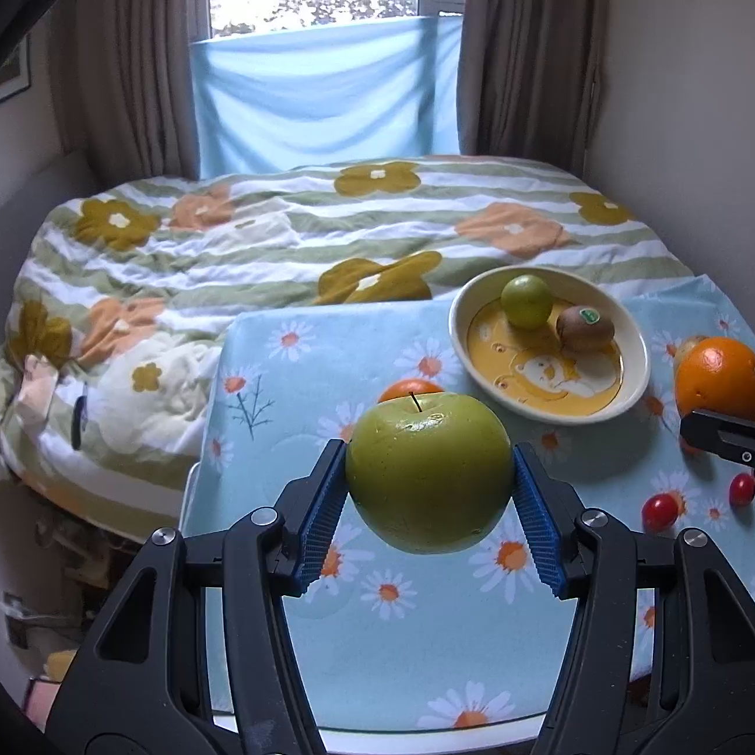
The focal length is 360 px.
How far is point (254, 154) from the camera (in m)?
1.199
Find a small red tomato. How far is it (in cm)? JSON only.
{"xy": [661, 511], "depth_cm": 21.2}
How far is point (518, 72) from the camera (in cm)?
103.3
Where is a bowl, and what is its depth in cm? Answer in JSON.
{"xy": [486, 288], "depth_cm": 36.7}
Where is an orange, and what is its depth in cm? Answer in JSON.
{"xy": [719, 375], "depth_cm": 12.4}
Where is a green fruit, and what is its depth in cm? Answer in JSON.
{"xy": [525, 295], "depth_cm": 32.5}
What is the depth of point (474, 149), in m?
1.326
